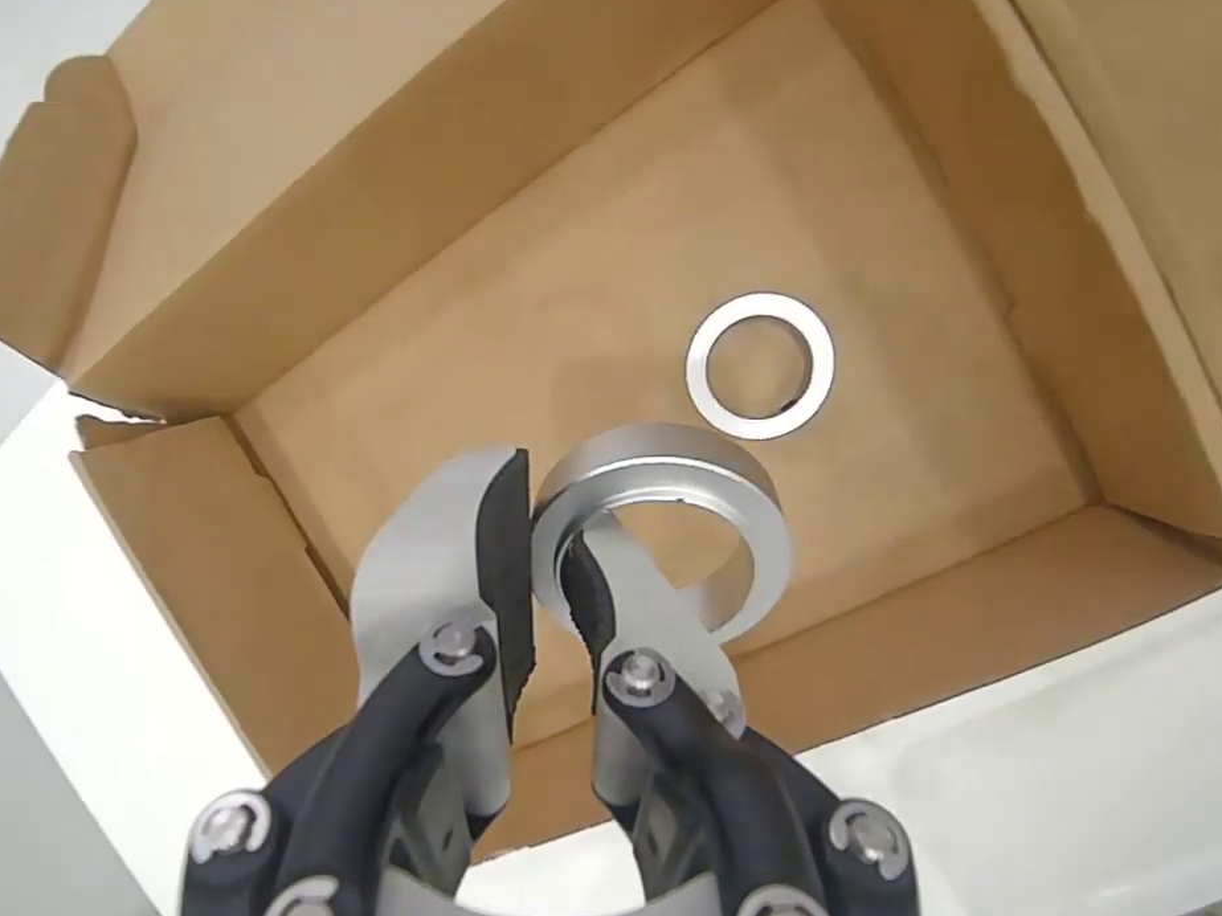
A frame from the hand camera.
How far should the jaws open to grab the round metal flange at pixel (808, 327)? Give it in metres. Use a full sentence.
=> The round metal flange at pixel (808, 327) is roughly 0.050 m across.
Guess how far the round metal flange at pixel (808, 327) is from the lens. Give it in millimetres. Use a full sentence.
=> The distance from the camera to the round metal flange at pixel (808, 327) is 212 mm.
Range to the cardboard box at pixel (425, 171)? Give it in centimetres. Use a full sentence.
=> The cardboard box at pixel (425, 171) is at a depth of 21.6 cm.
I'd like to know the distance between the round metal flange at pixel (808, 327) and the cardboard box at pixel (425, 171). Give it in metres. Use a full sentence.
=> Between the round metal flange at pixel (808, 327) and the cardboard box at pixel (425, 171), the distance is 0.141 m.
